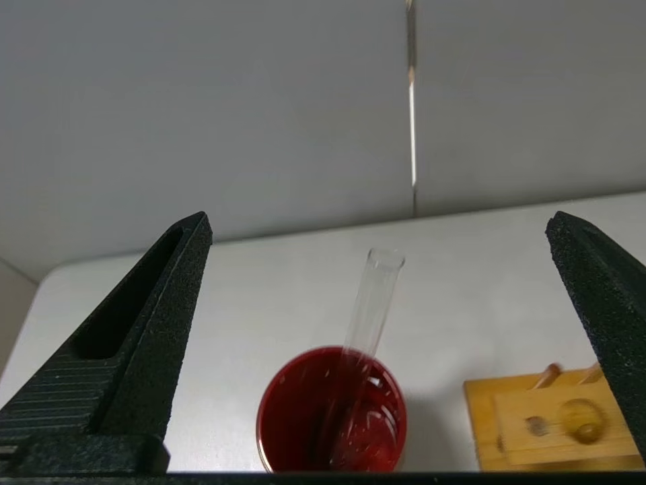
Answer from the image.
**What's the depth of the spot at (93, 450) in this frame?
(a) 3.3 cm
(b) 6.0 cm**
(b) 6.0 cm

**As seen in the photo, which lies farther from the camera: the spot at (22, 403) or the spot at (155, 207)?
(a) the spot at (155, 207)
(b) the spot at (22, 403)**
(a) the spot at (155, 207)

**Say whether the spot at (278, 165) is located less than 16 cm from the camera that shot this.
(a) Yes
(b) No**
(b) No

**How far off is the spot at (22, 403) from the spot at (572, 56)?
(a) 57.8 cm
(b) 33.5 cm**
(b) 33.5 cm

